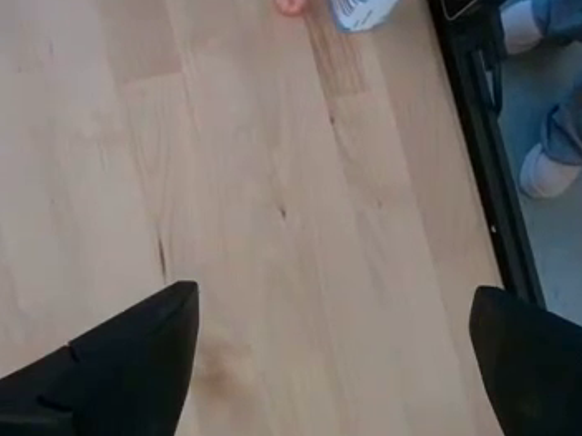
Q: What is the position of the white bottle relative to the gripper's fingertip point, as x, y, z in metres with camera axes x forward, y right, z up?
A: (0.259, 0.044, 0.161)
